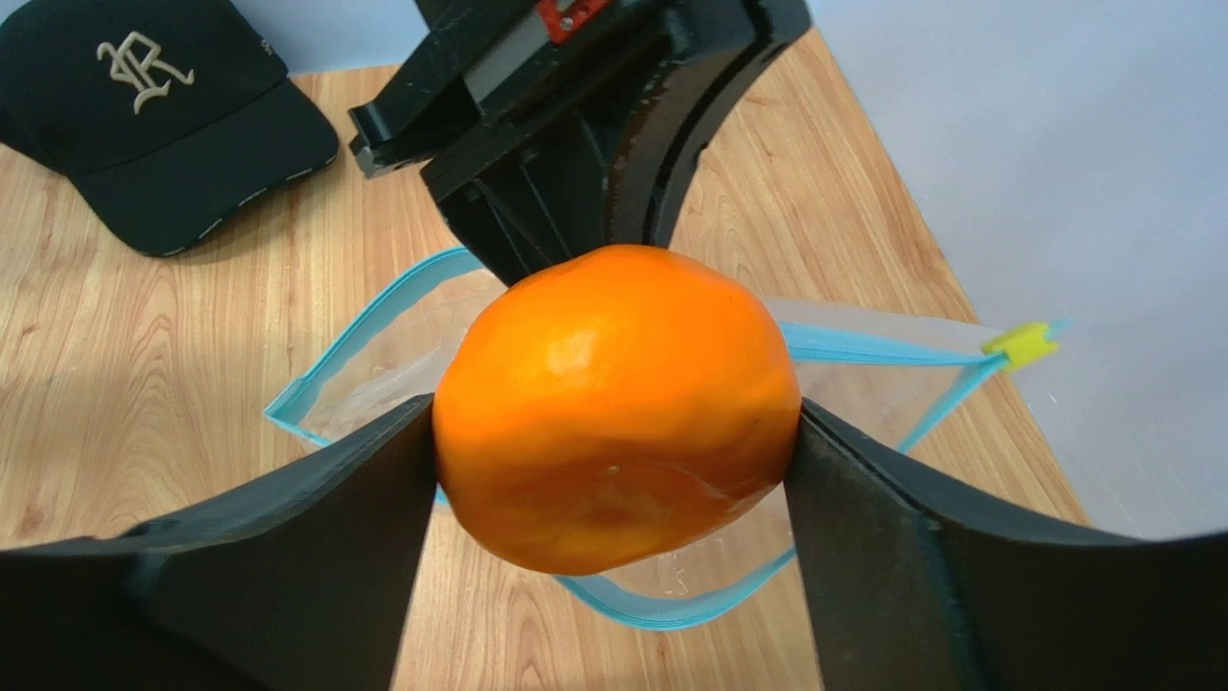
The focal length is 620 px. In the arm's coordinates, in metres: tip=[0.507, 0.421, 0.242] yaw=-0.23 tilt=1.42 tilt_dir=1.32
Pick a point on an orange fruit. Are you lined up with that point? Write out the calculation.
Orange fruit: pixel (616, 405)
Going straight down, the gripper lands at: (603, 414)
Error right in the image ≈ -0.001 m
Error up in the image ≈ -0.017 m
Image right, in the arm's axes = (cos(yaw), sin(yaw)) = (cos(-0.23), sin(-0.23)) = (0.974, -0.228)
Image up, in the arm's axes = (-sin(yaw), cos(yaw)) = (0.228, 0.974)
Move = error right × image right + error up × image up = -0.001 × (0.974, -0.228) + (-0.017) × (0.228, 0.974) = (-0.005, -0.016) m
Goal = tip + move = (0.507, 0.421) + (-0.005, -0.016) = (0.502, 0.405) m
Distance to move = √((-0.005)² + (-0.016)²) = 0.017 m
Lined up (within 0.02 m)? 0.017 < 0.02, so yes
